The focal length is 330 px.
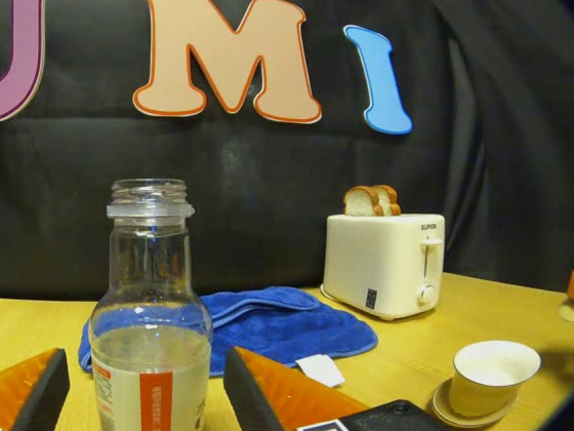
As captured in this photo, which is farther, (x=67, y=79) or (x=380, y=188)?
(x=380, y=188)

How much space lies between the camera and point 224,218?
1.695 ft

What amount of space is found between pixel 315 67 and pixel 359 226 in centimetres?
34.5

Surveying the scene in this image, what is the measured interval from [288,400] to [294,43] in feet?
2.05

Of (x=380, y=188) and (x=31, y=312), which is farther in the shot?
(x=380, y=188)

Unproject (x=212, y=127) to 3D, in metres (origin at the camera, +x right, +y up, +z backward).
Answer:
(-0.109, 0.156, -0.489)

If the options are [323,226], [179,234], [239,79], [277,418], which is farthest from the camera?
[323,226]

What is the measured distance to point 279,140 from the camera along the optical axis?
21.60 inches

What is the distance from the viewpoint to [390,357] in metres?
0.33

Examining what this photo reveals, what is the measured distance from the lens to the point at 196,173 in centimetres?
48.5

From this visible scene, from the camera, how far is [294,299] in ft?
1.43

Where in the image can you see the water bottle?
(151, 328)

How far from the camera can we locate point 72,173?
396 mm

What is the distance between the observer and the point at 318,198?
1.962ft

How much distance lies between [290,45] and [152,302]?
582mm

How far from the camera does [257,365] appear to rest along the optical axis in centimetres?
13.6

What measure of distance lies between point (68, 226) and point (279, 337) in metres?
0.35

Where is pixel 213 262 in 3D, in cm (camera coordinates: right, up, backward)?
(-11.7, -8.6, -51.9)
